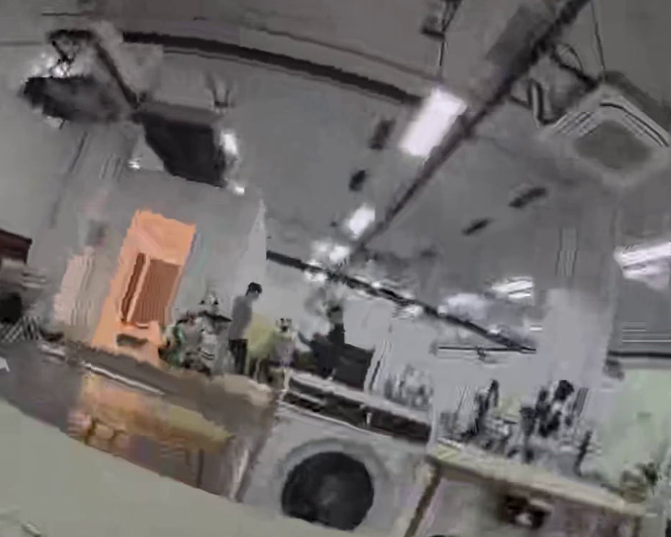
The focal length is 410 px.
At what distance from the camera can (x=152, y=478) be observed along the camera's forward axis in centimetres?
74.1

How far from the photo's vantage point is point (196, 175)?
629.6cm

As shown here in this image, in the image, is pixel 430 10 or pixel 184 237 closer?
pixel 430 10

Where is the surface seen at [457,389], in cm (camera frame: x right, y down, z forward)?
(249.7, 223.6, 782.1)

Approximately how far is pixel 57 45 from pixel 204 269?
3.996 metres

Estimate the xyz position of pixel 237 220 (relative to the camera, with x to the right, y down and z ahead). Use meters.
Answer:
(-1.542, -0.793, 6.544)

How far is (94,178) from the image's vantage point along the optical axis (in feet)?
17.837

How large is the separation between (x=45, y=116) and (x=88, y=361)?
18.843ft

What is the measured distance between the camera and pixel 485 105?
12.550 ft

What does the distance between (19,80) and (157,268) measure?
3782 millimetres

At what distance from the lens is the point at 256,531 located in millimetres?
690

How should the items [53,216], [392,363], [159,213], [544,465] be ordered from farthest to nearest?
[392,363], [159,213], [53,216], [544,465]

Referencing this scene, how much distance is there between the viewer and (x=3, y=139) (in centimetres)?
404.7

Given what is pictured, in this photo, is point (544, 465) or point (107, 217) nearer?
point (544, 465)

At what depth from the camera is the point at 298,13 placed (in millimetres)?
4446

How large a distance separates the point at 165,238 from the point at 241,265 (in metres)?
1.349

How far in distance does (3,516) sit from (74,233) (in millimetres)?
5962

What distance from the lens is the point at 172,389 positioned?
4.589 ft

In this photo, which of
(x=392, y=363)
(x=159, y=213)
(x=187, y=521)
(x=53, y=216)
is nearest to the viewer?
(x=187, y=521)

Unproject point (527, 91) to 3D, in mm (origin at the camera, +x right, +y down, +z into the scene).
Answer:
(1924, -1709, 3606)

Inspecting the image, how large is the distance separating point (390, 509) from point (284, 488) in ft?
1.383

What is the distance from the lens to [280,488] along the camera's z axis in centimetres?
132.3

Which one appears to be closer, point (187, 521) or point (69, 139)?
point (187, 521)
